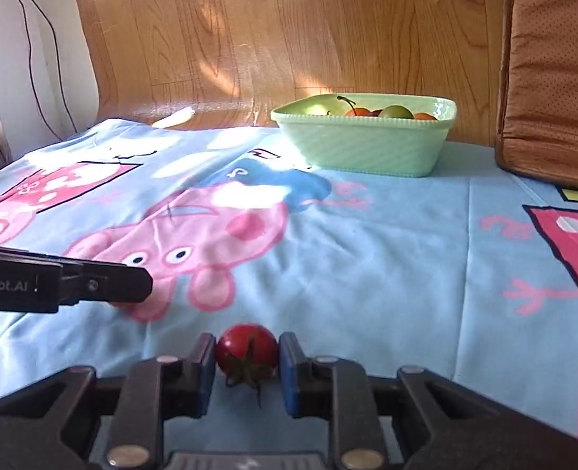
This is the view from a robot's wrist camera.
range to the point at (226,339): 0.134 meters
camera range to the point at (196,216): 0.302 meters
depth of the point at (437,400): 0.079 meters
